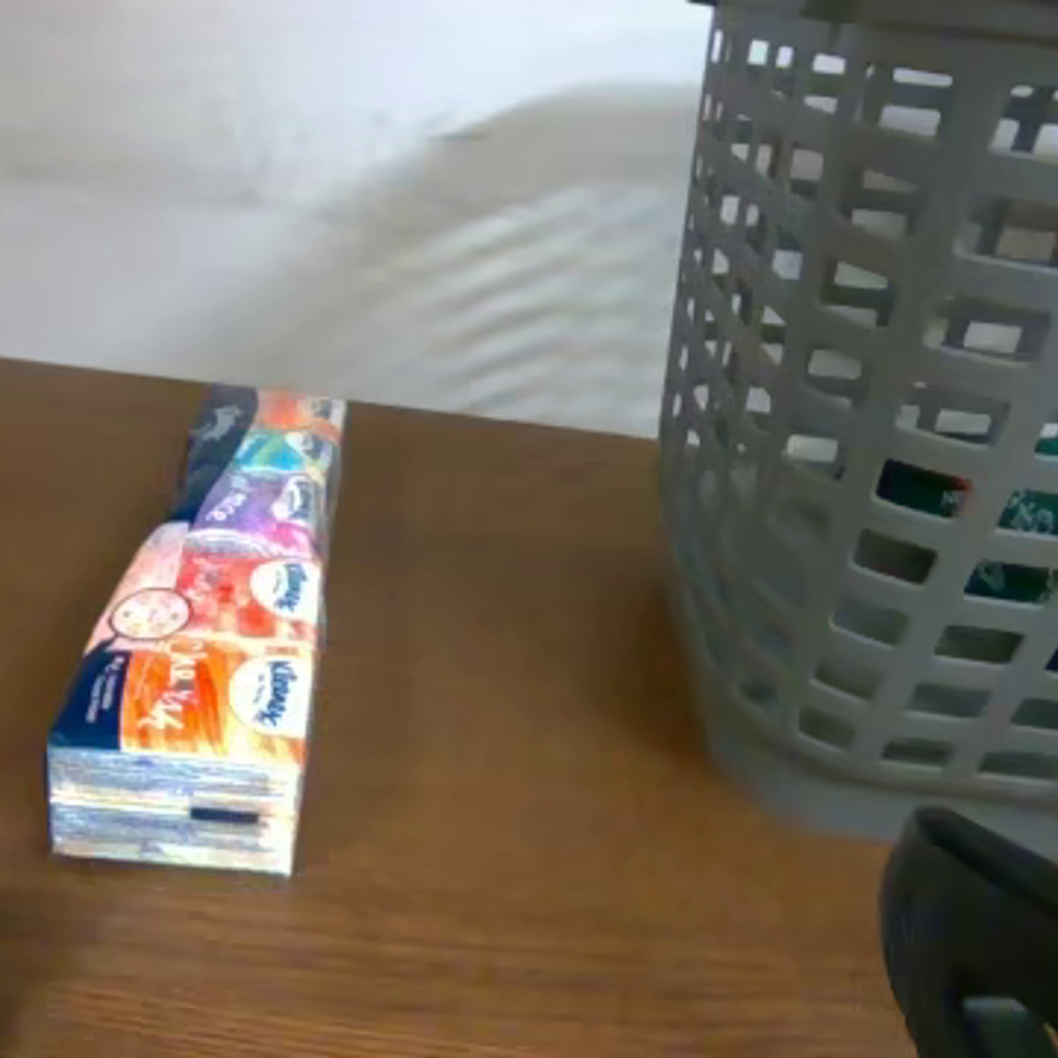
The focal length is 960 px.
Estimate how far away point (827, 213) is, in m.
0.244
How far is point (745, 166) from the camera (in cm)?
30.9
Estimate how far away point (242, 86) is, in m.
0.532
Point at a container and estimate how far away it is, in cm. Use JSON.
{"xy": [1012, 501], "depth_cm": 25.3}
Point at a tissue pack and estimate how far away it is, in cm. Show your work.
Position in the image: (221, 662)
Endpoints: (103, 615), (321, 642)
Apparent span = √((321 − 103)² + (642 − 615)²) = 220 px
True span ≈ 7.2 cm
Depth = focal length × true span / apparent span = 960 × 7.2 / 220 = 31.4 cm
